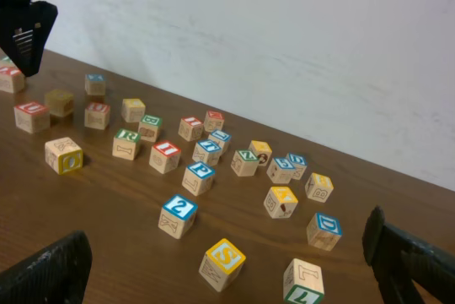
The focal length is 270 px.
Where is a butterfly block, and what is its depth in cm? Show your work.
Pixel: (280, 201)
Opposite edges: (264, 202), (297, 202)
Span in pixels = 297 - 264 = 33 px
Real span ≈ 4.5 cm
Distance from the camera = focal length * real span / span in pixels = 270 * 4.5 / 33 = 36.8 cm
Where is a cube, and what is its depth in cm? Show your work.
Pixel: (179, 210)
Opposite edges: (168, 233), (185, 198)
Span in pixels = sqrt((185 - 168)^2 + (233 - 198)^2) = 39 px
Real span ≈ 4.1 cm
Distance from the camera = focal length * real span / span in pixels = 270 * 4.1 / 39 = 28.4 cm
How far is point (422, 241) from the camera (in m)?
0.07
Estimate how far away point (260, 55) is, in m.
0.55
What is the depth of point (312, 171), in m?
0.51
